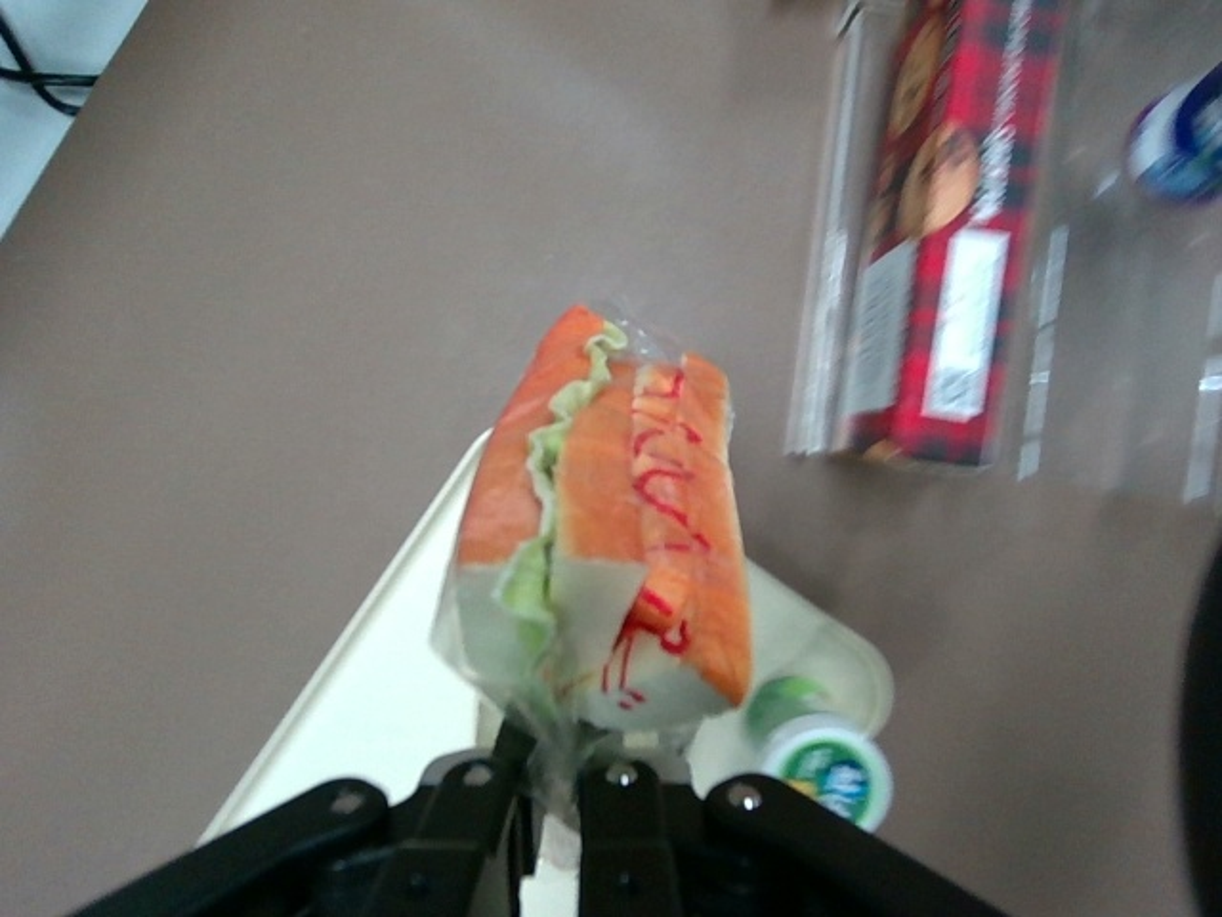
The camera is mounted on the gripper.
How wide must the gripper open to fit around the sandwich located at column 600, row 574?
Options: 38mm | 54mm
54mm
